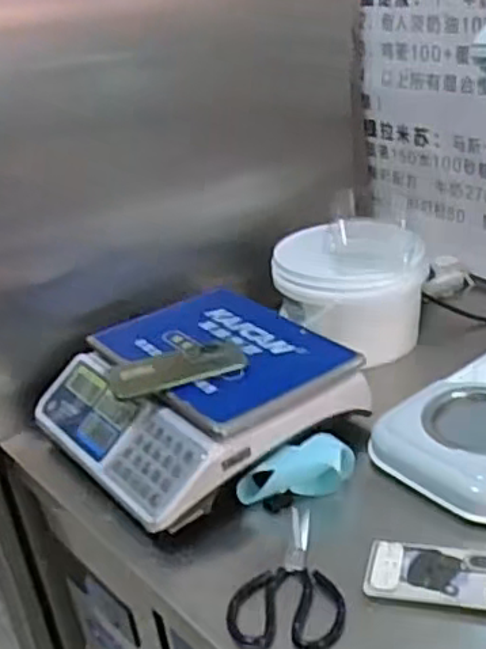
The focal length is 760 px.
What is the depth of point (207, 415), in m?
0.95
